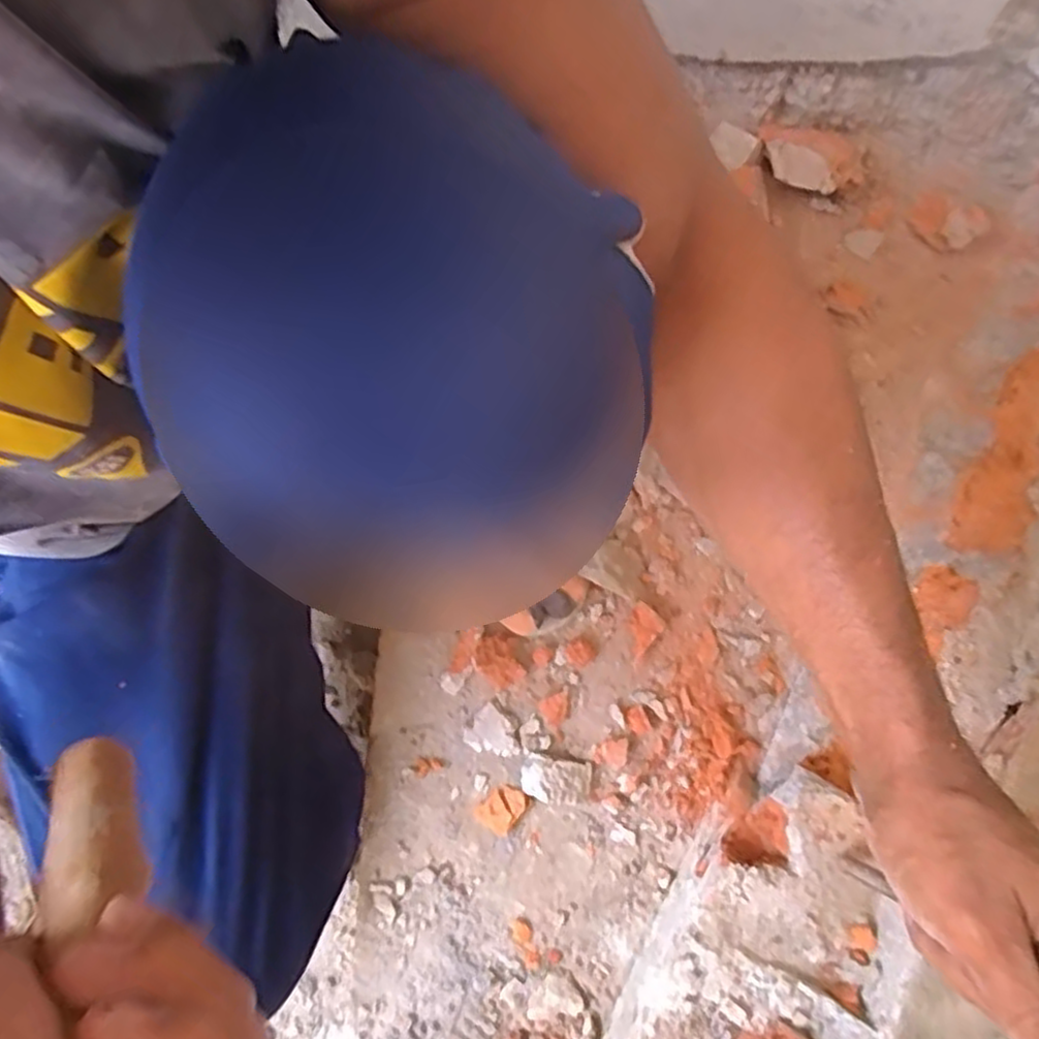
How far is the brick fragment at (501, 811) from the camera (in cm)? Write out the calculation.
Edge pixels: (517, 788), (485, 828)
Actual size ≈ 4.0 cm
Size in pixels = √((517 − 485)² + (828 − 788)²) = 51 px
Focal length ≈ 720 px
Depth = focal length × actual size / size in pixels = 720 × 4.0 / 51 = 56.5 cm
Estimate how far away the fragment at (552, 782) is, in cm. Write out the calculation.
Edge pixels: (519, 774), (592, 788)
Actual size ≈ 5.7 cm
Size in pixels = √((592 − 519)² + (788 − 774)²) = 74 px
Depth = focal length × actual size / size in pixels = 720 × 5.7 / 74 = 55.5 cm
